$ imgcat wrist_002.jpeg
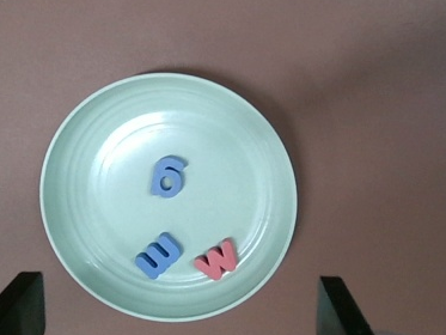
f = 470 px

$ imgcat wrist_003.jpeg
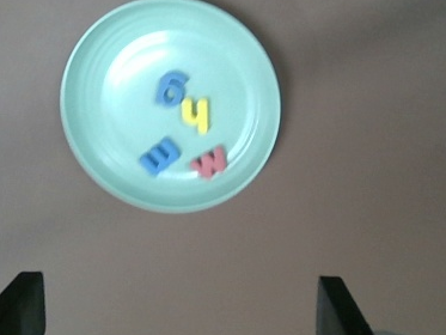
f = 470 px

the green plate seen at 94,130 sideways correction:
10.3 cm left
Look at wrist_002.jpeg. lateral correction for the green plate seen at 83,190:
9.5 cm left
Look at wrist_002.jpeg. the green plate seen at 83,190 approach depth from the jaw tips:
21.4 cm
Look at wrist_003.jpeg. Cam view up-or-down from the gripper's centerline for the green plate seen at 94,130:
up
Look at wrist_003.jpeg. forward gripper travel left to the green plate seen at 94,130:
28.6 cm
